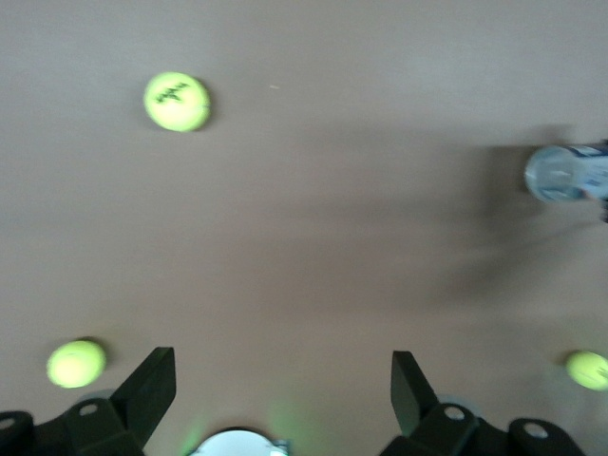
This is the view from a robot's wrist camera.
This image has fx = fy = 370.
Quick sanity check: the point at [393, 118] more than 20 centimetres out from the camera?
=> Yep.
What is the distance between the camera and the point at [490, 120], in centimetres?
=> 54.3 centimetres.
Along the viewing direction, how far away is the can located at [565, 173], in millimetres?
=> 528 millimetres.
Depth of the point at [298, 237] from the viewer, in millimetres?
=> 566 millimetres.
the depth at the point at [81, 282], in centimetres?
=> 54.4 centimetres.
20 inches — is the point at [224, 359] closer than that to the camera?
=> Nope.
